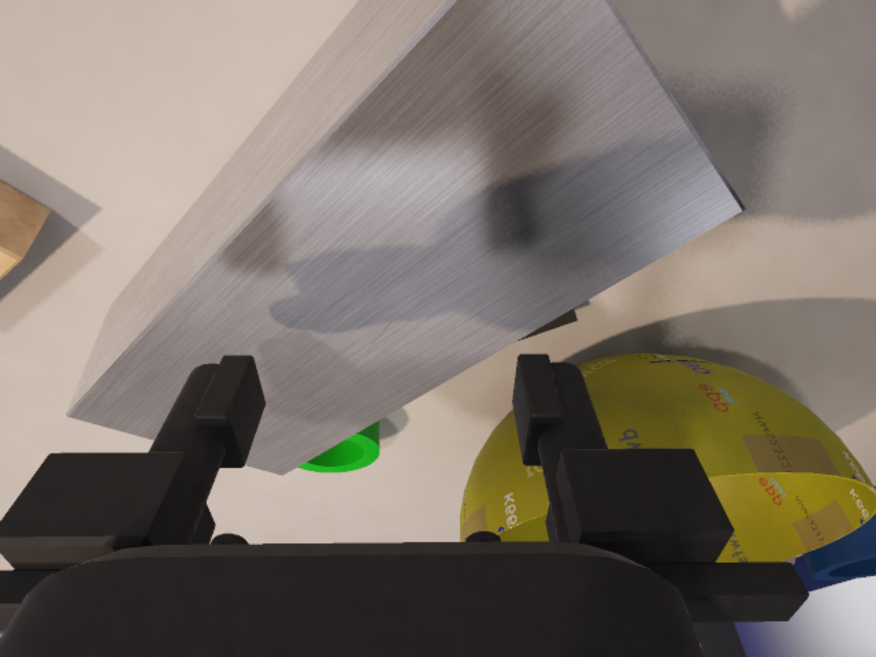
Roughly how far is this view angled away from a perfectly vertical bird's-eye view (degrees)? 52 deg
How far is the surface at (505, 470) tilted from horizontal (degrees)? 79 deg
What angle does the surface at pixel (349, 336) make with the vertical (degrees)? 90 deg
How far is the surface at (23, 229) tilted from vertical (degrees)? 0 deg
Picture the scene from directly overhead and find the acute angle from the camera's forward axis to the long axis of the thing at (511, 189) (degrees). 49 deg
